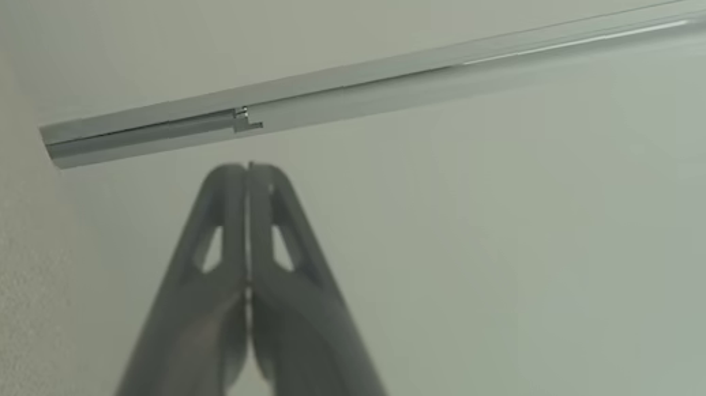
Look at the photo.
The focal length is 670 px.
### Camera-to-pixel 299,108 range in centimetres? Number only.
78.7

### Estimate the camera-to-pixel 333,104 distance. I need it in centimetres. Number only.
79.0

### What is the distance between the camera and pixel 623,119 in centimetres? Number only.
87.8

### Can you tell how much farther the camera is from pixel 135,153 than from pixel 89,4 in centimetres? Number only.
14.1

